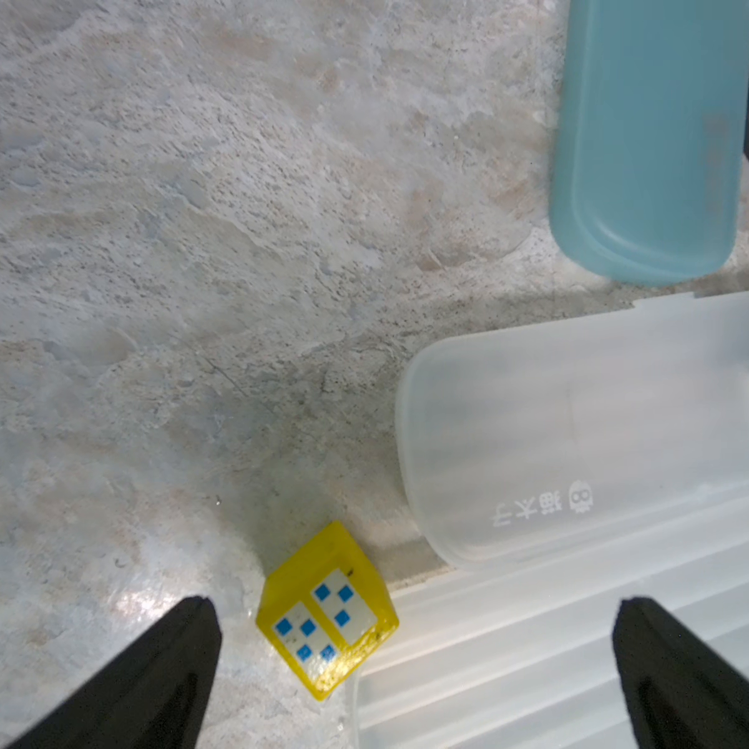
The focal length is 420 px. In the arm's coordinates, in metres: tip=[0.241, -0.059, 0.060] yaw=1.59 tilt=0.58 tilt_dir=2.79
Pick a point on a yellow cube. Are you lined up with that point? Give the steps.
Yellow cube: at (326, 612)
Spot straight below the gripper: (384, 541)
Gap right in the image ≈ -0.020 m
Gap up in the image ≈ -0.008 m
Image right, in the arm's axes = (cos(yaw), sin(yaw)) = (cos(1.59), sin(1.59)) = (-0.019, 1.000)
Image up, in the arm's axes = (-sin(yaw), cos(yaw)) = (-1.000, -0.019)
Move = gap right × image right + gap up × image up = -0.020 × (-0.019, 1.000) + (-0.008) × (-1.000, -0.019) = (0.008, -0.020) m
Target = tip + move = (0.241, -0.059) + (0.008, -0.020) = (0.249, -0.079) m
Distance to move = √(0.008² + (-0.020)²) = 0.022 m
Lined up (within 0.02 m)? 0.022 ≥ 0.02, so no
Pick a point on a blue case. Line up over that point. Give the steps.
Blue case: at (655, 97)
Spot straight below the gripper: (384, 541)
Gap right in the image ≈ 0.104 m
Gap up in the image ≈ 0.156 m
Image right, in the arm's axes = (cos(yaw), sin(yaw)) = (cos(1.59), sin(1.59)) = (-0.019, 1.000)
Image up, in the arm's axes = (-sin(yaw), cos(yaw)) = (-1.000, -0.019)
Move = gap right × image right + gap up × image up = 0.104 × (-0.019, 1.000) + 0.156 × (-1.000, -0.019) = (-0.158, 0.101) m
Target = tip + move = (0.241, -0.059) + (-0.158, 0.101) = (0.083, 0.042) m
Distance to move = √((-0.158)² + 0.101²) = 0.188 m
Lined up to begin with (within 0.02 m)? 0.188 ≥ 0.02, so no
